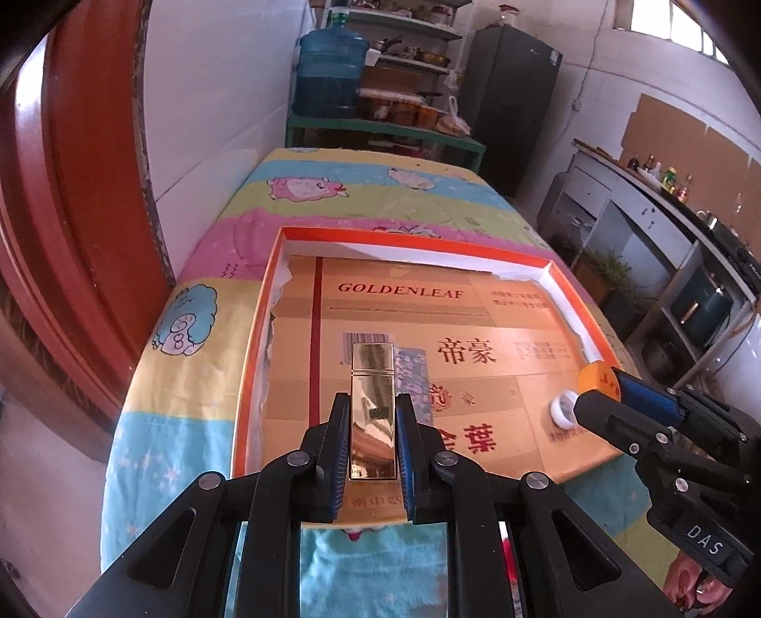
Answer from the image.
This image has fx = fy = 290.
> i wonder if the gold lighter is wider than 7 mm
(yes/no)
Yes
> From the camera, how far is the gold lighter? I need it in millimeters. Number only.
116
